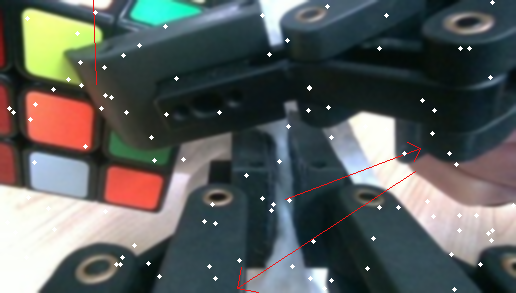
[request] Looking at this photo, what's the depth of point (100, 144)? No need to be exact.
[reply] Roughly 7 centimetres.
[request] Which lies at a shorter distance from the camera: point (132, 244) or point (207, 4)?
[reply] Point (207, 4).
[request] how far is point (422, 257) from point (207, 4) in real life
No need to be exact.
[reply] Roughly 6 centimetres.
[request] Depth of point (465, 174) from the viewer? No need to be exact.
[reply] Roughly 11 centimetres.
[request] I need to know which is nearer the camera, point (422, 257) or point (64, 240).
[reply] Point (422, 257).
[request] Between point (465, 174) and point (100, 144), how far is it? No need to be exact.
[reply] Roughly 10 centimetres.
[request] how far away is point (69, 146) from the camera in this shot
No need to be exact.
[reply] Roughly 7 centimetres.
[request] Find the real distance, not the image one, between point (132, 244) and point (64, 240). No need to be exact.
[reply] Roughly 3 centimetres.
